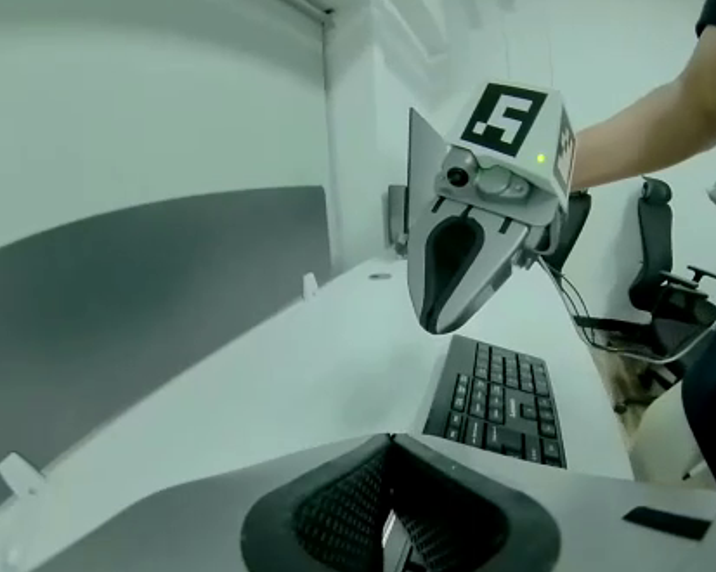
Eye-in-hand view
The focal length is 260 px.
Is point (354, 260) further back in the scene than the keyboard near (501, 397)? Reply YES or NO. YES
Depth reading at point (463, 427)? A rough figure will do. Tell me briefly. 22 centimetres or so.
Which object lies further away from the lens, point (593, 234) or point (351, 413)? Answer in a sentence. Point (593, 234), it's more distant.
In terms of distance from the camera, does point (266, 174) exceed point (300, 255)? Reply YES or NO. YES
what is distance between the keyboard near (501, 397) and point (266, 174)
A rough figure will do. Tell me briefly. Looks like 92 centimetres.
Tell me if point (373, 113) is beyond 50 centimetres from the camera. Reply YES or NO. YES
